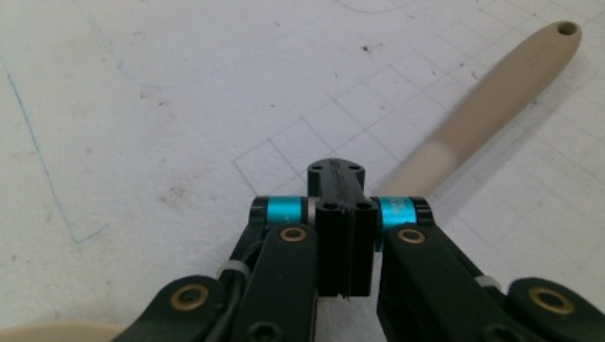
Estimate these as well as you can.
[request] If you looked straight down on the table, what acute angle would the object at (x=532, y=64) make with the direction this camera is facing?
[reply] 53°.
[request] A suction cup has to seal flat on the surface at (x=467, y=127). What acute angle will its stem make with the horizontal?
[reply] 82°.
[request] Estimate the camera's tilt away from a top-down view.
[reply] 30°.
